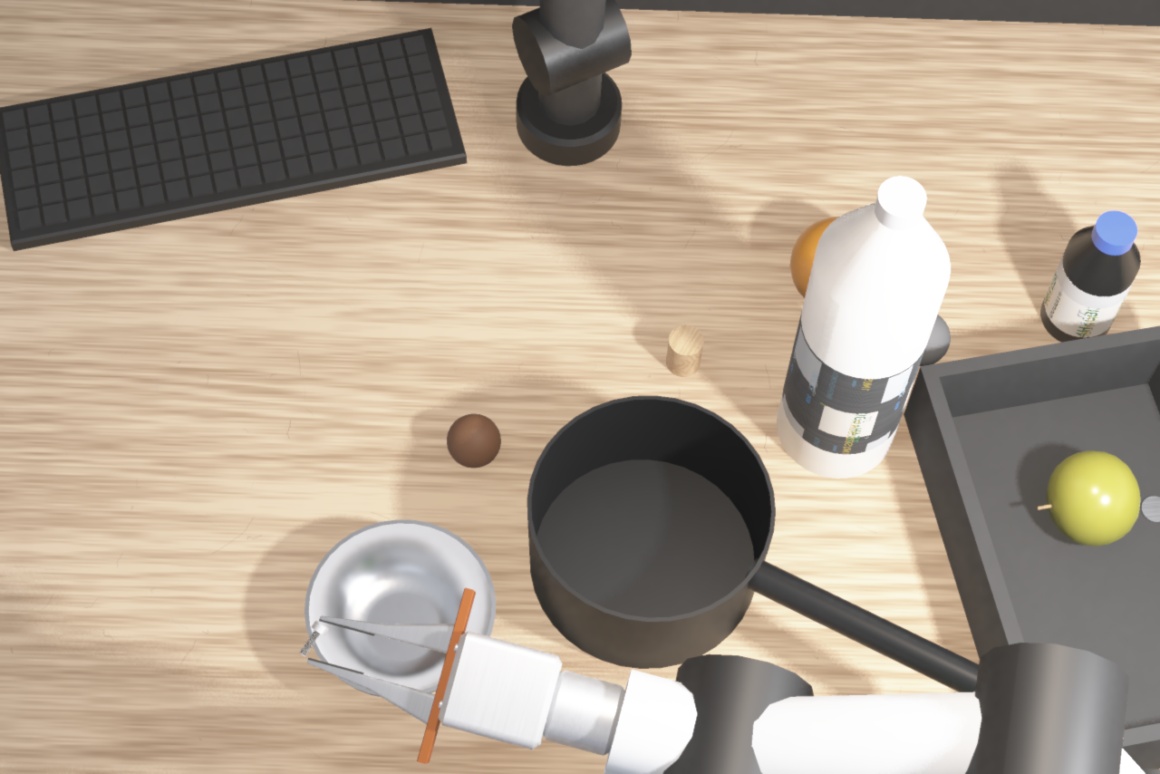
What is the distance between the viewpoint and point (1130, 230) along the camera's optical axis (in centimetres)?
152.5

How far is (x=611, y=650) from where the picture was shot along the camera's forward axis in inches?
57.87

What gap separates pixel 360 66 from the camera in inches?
67.45

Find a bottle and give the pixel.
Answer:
(1092, 279)

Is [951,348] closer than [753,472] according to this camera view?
No

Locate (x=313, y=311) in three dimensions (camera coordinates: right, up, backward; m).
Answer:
(-0.204, 0.058, -1.621)

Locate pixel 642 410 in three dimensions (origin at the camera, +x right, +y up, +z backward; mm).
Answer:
(44, -16, -1499)

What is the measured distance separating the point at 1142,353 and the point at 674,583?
1.261 feet

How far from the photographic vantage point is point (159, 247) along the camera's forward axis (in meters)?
1.644

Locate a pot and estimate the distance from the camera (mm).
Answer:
(676, 543), 1534 mm

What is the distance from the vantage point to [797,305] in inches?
64.38

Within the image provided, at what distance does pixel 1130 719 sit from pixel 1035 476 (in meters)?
0.193

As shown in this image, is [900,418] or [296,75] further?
[296,75]

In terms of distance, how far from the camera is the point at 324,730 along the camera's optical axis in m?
1.465

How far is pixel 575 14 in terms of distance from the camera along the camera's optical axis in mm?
1545

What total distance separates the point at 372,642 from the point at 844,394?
1.222ft

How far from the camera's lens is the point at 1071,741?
1.118 m

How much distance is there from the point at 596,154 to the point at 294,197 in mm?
241

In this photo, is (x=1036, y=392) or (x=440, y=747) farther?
(x=1036, y=392)
